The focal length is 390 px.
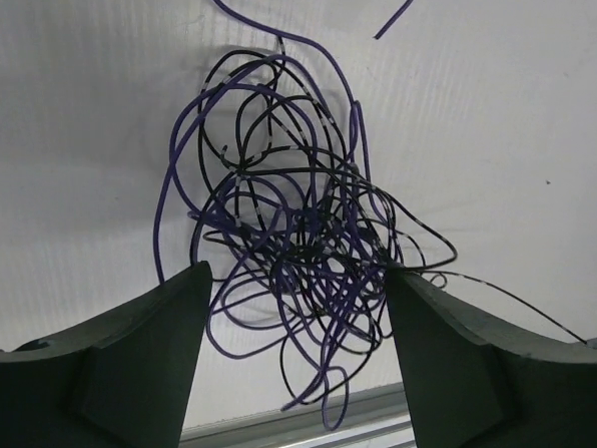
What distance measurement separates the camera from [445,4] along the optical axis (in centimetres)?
17.3

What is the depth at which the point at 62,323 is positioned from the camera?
0.577 ft

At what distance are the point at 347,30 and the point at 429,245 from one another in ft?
0.440

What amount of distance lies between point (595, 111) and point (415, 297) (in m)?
0.219

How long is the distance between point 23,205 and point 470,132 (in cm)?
21.1

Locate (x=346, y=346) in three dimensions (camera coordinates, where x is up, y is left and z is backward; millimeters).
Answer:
(-79, -31, -253)

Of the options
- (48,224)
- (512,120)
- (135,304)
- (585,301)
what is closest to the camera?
(135,304)

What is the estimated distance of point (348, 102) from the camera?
6.98 inches

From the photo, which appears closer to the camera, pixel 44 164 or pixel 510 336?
pixel 510 336

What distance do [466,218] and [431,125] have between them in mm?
72

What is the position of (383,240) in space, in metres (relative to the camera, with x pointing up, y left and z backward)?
(-0.009, -0.047, -0.220)

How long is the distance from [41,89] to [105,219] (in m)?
0.053

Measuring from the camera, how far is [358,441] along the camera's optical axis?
31.1cm

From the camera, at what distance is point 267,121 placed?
167 mm

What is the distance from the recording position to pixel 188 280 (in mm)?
120

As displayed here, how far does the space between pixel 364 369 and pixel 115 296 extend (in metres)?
0.173

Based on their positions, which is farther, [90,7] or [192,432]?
[192,432]

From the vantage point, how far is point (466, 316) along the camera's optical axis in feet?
0.299

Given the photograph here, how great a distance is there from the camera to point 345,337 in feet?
0.803

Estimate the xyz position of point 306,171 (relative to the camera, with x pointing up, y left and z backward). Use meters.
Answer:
(0.024, -0.003, -0.180)

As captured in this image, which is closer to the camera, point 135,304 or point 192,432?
point 135,304

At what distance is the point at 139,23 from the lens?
0.136m

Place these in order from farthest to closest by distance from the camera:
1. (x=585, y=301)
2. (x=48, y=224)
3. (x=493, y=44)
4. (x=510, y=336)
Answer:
(x=585, y=301)
(x=493, y=44)
(x=48, y=224)
(x=510, y=336)
